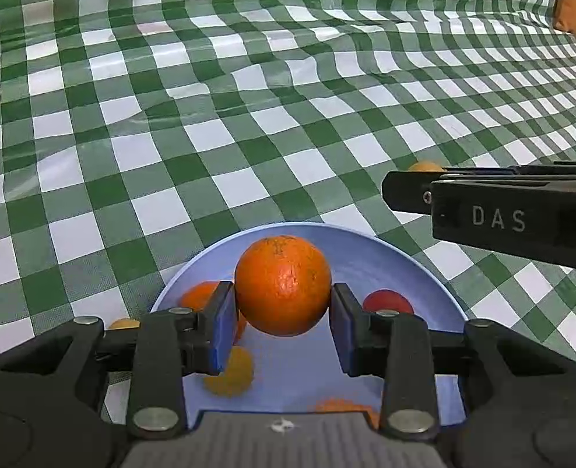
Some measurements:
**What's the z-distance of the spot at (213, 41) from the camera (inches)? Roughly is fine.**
16 inches

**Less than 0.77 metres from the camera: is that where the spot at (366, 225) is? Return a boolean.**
true

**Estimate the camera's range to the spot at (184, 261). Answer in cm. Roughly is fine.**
27 centimetres

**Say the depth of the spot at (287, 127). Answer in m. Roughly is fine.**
0.36 metres

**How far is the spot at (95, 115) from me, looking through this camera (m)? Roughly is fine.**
0.33 metres

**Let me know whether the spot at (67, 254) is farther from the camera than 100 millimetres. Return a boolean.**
true

